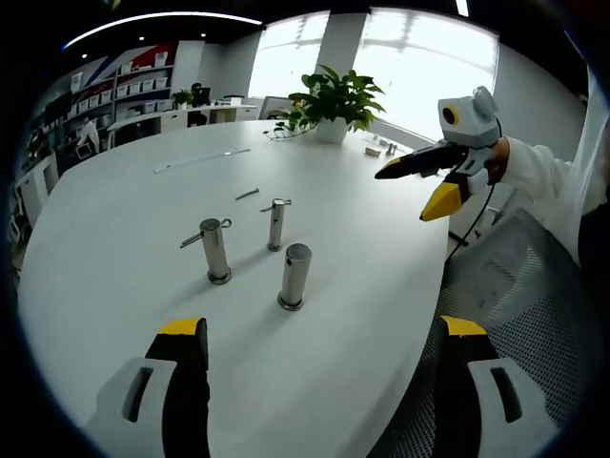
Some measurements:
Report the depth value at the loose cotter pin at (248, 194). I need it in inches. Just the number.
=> 13.0
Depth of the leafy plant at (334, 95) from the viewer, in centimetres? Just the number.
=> 68.4
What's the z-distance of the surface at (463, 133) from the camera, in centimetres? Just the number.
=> 17.4
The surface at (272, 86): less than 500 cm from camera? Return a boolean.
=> true
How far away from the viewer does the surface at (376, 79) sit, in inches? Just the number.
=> 75.9
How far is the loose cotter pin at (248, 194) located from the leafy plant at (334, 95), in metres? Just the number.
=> 0.632
